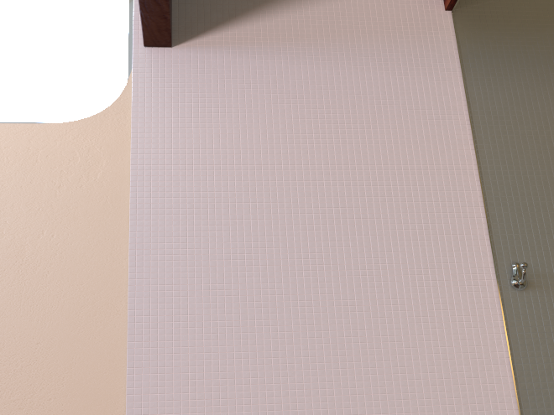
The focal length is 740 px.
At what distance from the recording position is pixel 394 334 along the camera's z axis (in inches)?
82.2

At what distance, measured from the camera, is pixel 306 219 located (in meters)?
2.21

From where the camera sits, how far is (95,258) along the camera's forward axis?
2093mm

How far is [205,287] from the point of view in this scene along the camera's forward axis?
2.08 meters

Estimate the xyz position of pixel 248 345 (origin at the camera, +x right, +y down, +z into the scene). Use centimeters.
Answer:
(-8, 38, 203)

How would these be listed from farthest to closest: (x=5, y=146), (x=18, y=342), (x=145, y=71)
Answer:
(x=145, y=71)
(x=5, y=146)
(x=18, y=342)

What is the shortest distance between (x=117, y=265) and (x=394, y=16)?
1.27m

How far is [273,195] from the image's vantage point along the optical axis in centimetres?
223

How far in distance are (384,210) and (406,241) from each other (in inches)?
4.5

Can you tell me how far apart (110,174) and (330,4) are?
3.18ft

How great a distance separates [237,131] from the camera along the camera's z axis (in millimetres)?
2315

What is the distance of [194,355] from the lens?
2.01 m

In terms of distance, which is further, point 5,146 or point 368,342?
point 5,146

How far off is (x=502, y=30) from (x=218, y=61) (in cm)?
87

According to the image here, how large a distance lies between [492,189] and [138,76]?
114 cm

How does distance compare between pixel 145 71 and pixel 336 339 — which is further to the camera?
pixel 145 71

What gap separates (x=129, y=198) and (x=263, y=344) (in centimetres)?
59

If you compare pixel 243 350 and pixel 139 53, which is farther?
pixel 139 53

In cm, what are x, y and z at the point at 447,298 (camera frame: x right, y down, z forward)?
(49, 27, 215)

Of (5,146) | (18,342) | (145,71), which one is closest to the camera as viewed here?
(18,342)

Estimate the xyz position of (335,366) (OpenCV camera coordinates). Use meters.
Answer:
(0.16, 0.44, 2.03)

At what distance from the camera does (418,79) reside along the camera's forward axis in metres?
2.47

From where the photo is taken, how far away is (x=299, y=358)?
6.67ft
